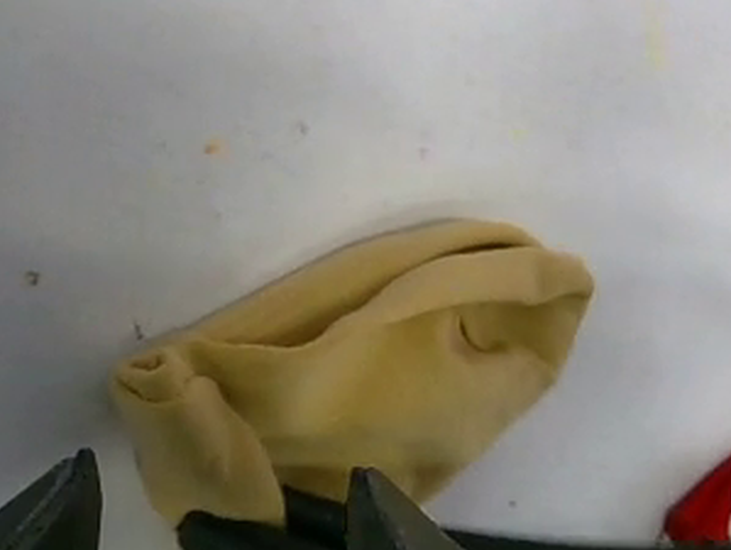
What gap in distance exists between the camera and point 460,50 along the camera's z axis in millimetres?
227

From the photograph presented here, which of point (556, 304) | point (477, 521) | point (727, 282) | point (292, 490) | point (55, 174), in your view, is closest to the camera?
point (55, 174)

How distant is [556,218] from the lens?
268 mm

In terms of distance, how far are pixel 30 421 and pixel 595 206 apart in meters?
0.170

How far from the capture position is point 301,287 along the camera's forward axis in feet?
0.671

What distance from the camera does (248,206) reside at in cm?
19.8

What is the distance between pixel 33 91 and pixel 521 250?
11.9 centimetres

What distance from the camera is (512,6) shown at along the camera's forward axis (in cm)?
23.4

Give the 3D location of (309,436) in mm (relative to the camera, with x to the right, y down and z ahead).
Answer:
(-12, 34, 200)

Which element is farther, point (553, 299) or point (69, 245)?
point (553, 299)

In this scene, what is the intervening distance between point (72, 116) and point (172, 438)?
0.062 meters

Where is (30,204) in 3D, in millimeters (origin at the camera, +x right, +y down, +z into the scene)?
(-59, -13, 166)

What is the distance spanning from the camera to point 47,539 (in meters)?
0.106

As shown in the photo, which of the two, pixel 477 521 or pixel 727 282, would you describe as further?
pixel 727 282

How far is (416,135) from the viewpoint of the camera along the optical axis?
0.739 ft

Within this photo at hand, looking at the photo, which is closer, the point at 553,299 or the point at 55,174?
the point at 55,174

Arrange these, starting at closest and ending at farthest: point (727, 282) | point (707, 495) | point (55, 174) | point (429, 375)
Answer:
point (55, 174) < point (429, 375) < point (727, 282) < point (707, 495)

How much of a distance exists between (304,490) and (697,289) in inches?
7.37

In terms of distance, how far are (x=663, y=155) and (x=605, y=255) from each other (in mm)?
34

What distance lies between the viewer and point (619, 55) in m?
0.267

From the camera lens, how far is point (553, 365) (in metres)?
0.245

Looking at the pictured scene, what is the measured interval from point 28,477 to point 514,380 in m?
0.116

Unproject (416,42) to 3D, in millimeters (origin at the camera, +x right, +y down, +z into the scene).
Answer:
(11, -50, 218)
